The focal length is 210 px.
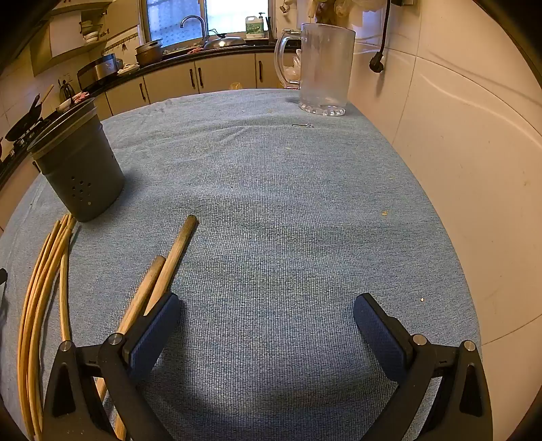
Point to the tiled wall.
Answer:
[457, 135]

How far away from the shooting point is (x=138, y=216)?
0.495 feet

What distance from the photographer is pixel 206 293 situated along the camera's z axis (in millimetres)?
115

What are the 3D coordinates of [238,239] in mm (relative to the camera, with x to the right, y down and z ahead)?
(-19, 3, 137)

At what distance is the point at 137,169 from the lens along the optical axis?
0.19 meters

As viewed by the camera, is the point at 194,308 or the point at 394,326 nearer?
the point at 394,326

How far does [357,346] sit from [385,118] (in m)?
0.51

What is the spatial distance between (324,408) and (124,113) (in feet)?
1.95

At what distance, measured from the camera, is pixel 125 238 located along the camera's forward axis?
137 mm

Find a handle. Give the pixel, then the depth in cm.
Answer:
[279,61], 25.2 cm

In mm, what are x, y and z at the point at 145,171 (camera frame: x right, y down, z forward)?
(-130, -67, 189)

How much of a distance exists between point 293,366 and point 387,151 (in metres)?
0.25

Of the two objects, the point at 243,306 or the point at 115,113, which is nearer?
the point at 243,306

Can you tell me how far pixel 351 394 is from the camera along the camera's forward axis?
7.8cm

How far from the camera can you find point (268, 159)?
0.627 ft

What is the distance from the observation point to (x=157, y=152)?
211 millimetres

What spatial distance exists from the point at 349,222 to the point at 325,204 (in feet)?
0.08

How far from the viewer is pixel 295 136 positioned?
22.1 centimetres
